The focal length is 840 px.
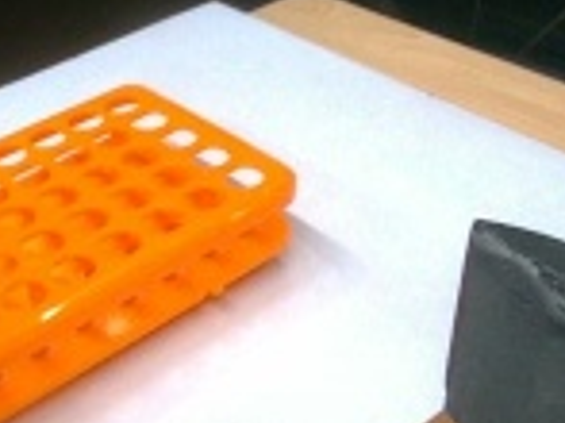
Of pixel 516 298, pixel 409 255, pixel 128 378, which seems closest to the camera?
pixel 516 298

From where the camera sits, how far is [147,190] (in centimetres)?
35.8

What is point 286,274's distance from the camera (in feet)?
1.27

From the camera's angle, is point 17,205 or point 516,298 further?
point 17,205

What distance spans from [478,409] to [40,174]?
0.31 metres

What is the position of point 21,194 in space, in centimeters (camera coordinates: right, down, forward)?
(-11.5, -0.8, 35.5)

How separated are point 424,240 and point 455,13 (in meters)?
1.31

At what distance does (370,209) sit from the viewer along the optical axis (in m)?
0.43

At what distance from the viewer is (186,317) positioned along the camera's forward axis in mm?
365

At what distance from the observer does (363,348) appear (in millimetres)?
354

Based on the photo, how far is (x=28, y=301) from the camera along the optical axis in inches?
12.09

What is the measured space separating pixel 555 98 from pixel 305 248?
229 mm

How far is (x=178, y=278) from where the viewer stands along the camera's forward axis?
1.155 feet

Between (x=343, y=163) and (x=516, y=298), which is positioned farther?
(x=343, y=163)

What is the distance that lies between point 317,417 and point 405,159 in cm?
18.3

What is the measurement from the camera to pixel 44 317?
11.65 inches

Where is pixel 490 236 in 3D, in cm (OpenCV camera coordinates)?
(2.3, 0.3, 10.0)

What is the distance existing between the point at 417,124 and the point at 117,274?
23.6cm

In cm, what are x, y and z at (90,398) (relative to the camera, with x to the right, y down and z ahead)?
(-7.7, 7.5, 32.7)

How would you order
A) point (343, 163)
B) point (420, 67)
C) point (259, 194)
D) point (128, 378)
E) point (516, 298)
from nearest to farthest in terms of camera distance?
point (516, 298) < point (128, 378) < point (259, 194) < point (343, 163) < point (420, 67)

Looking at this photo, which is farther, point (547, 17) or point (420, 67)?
point (547, 17)

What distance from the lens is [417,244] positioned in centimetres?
40.9

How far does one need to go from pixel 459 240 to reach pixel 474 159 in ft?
0.23
